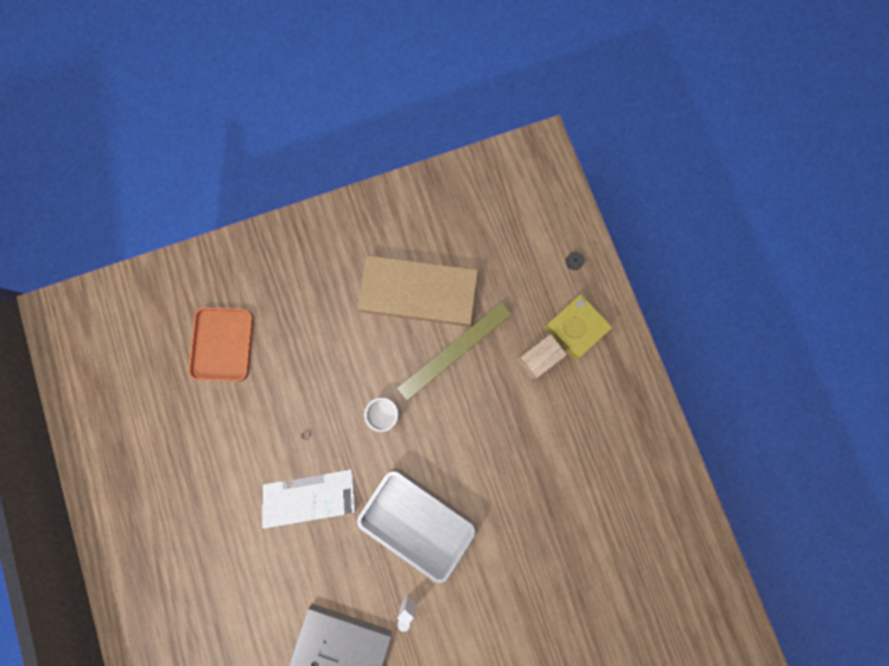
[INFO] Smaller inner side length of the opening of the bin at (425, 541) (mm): 98
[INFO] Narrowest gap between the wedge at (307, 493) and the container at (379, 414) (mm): 85
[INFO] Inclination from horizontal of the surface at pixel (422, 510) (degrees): 0
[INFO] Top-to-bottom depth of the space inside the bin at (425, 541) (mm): 42
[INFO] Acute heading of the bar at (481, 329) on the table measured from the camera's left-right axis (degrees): 39
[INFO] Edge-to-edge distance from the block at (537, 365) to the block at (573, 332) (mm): 13
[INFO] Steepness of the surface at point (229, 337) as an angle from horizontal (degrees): 0
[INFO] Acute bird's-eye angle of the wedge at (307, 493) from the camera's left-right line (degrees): 9
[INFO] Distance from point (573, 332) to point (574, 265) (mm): 130
